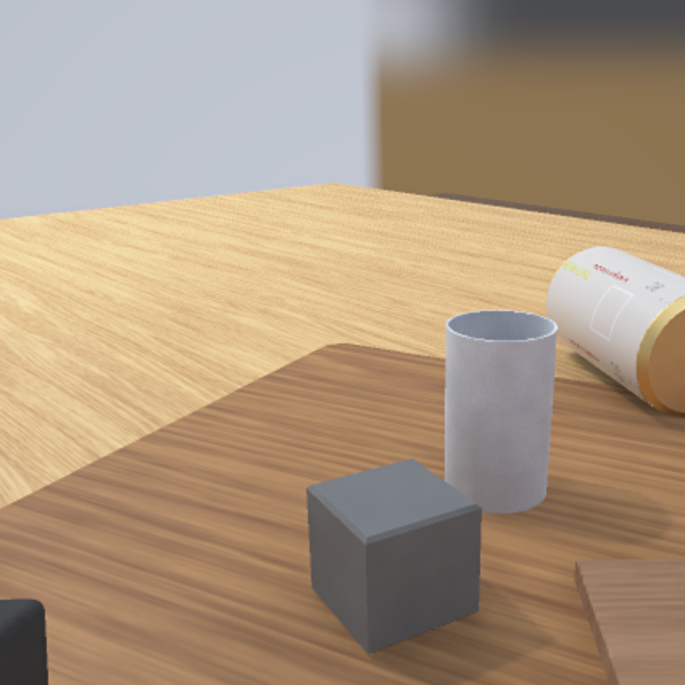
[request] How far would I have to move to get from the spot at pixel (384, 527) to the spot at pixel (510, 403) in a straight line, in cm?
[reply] 9.2 centimetres
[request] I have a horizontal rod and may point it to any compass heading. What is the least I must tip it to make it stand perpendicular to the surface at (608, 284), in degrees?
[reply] 48 degrees
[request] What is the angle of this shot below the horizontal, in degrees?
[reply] 18 degrees
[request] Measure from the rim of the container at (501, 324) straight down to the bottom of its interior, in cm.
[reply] 6.3 centimetres
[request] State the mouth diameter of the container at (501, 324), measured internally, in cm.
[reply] 4.2 centimetres
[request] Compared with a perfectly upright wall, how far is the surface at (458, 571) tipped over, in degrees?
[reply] 0 degrees
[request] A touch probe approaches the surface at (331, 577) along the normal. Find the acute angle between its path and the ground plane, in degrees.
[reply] 0 degrees
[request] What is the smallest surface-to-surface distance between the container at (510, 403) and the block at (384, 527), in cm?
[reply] 4.1 centimetres
